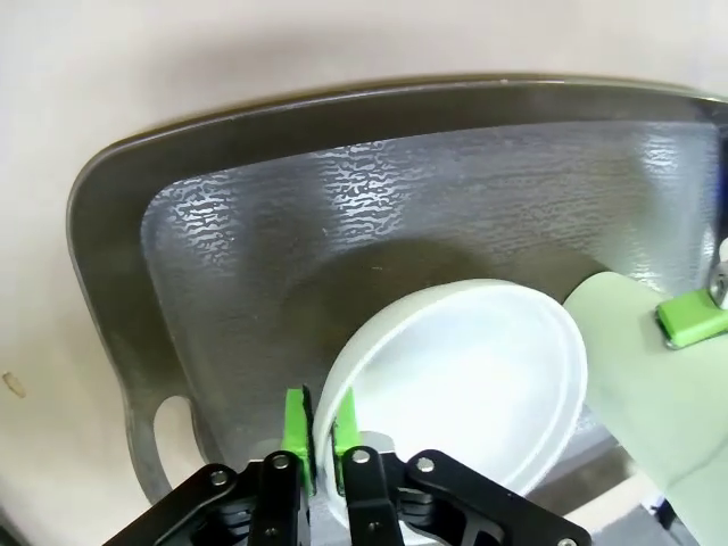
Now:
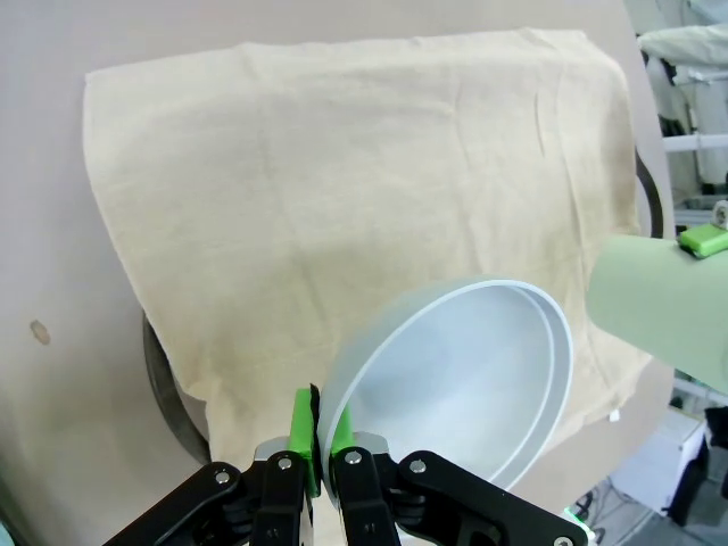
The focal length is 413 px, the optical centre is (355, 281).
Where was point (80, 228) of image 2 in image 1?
[43, 274]
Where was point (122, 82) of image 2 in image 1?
[88, 66]
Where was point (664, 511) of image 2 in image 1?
[653, 510]
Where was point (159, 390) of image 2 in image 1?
[150, 490]
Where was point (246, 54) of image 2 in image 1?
[281, 24]
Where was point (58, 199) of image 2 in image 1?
[14, 235]
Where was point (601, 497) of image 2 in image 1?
hidden
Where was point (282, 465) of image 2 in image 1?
on the gripper
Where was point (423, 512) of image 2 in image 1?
on the gripper
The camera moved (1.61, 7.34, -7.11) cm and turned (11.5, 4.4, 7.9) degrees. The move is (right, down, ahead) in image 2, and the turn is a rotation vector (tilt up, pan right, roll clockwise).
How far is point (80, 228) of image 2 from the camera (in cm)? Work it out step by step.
Same point in image 1: (43, 274)
Lens distortion: too large to triangulate
Estimated depth: about 19.7 cm
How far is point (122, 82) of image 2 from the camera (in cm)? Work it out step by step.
Same point in image 1: (88, 66)
Lens distortion: too large to triangulate
Estimated depth: about 19.3 cm
